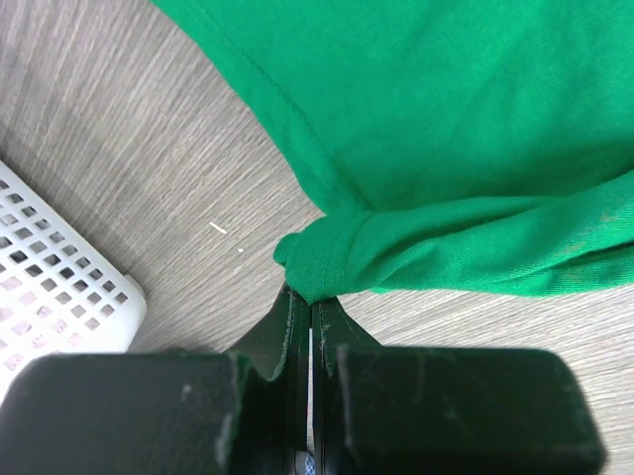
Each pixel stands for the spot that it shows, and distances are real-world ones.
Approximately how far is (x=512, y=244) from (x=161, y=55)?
0.556ft

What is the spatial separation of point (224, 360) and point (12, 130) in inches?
10.81

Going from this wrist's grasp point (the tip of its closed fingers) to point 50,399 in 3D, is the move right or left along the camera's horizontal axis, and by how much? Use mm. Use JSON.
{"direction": "left", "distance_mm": 19}

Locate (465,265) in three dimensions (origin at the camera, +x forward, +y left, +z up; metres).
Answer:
(0.143, -0.054, -0.010)

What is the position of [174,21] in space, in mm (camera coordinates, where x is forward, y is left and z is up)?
(163, 61, 93)

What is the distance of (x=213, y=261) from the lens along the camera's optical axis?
23.4 centimetres

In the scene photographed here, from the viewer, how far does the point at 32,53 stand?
0.198m

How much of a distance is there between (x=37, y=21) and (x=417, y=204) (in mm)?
202

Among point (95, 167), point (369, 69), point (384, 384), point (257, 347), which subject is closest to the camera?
point (384, 384)

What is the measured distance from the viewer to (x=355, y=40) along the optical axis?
5.67 inches

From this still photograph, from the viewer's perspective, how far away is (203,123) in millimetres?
187

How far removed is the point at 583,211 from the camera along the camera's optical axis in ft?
0.430

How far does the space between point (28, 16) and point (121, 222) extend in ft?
0.372

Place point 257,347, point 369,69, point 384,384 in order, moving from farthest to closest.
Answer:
point 369,69
point 257,347
point 384,384

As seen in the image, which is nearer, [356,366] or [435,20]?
[356,366]

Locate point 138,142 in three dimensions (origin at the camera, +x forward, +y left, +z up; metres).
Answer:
(0.206, 0.096, 0.052)

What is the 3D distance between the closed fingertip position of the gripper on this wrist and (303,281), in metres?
0.019

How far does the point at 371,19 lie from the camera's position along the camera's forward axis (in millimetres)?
138

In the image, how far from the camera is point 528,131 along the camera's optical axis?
0.140 meters

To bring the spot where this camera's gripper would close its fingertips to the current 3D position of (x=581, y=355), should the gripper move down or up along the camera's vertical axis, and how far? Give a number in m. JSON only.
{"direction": "down", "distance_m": 0.038}

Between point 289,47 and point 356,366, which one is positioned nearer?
point 356,366

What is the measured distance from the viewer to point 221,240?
0.223 m

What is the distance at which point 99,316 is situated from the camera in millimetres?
225

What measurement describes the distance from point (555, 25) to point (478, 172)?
5.4 centimetres

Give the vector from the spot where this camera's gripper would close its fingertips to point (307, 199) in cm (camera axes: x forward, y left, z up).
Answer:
(4.1, 0.2, 3.8)

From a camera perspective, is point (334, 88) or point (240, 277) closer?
point (334, 88)
